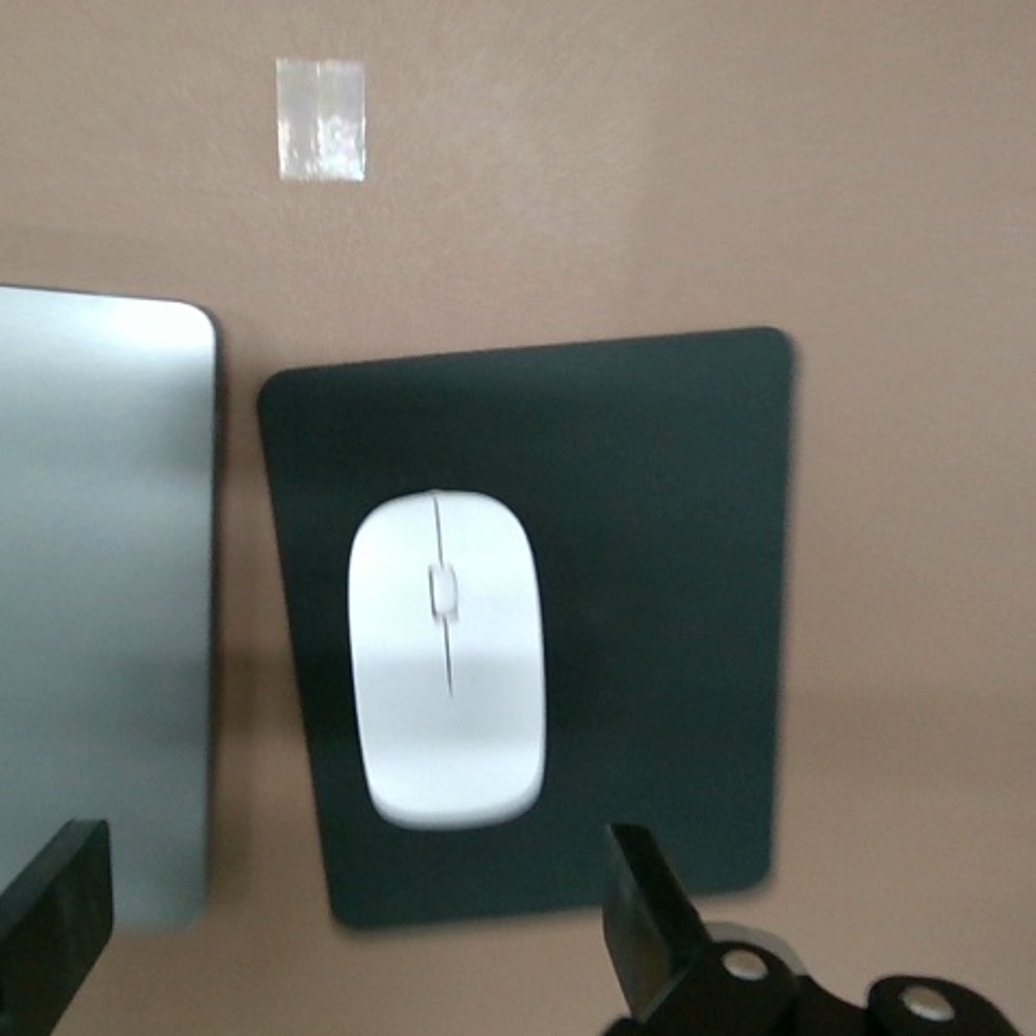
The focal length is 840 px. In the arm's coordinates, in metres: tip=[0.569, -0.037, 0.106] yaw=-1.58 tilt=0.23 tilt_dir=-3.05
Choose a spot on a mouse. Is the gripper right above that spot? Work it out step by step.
Mouse: at (445, 637)
Going straight down, the gripper lands at: (371, 617)
Offset right in the picture ≈ 0.023 m
Offset up in the picture ≈ -0.008 m
Picture right, in the arm's axes = (cos(yaw), sin(yaw)) = (cos(-1.58), sin(-1.58)) = (-0.009, -1.000)
Picture up, in the arm's axes = (-sin(yaw), cos(yaw)) = (1.000, -0.009)
Move = offset right × picture right + offset up × picture up = 0.023 × (-0.009, -1.000) + (-0.008) × (1.000, -0.009) = (-0.008, -0.023) m
Target = tip + move = (0.569, -0.037) + (-0.008, -0.023) = (0.561, -0.060) m
Distance to move = √((-0.008)² + (-0.023)²) = 0.024 m
Lined up (within 0.02 m)? 0.024 ≥ 0.02, so no
